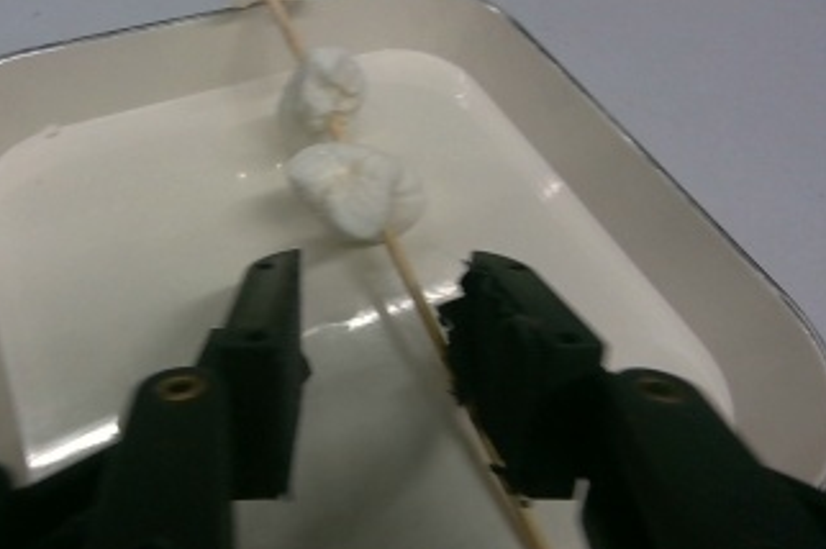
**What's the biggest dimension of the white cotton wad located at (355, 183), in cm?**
Around 2.5 cm long.

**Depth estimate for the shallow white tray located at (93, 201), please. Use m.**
Maybe 0.128 m.

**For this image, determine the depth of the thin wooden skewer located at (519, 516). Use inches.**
It's about 3.9 in away.

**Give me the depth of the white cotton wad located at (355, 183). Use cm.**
The depth is 10.8 cm.

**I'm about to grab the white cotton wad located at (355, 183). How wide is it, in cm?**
That'd be about 1.7 cm.

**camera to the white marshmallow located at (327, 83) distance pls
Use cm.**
Its depth is about 11.7 cm.

